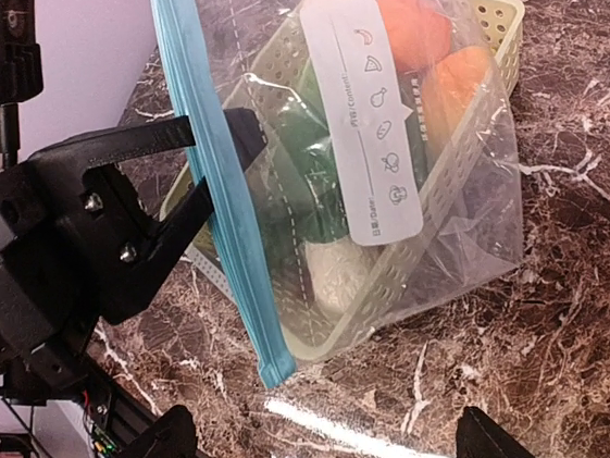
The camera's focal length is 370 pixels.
Q1. How close are the fingertips to the basket located at (493,3), distance-wise in centimetres? Digits only.
A1. 29.1

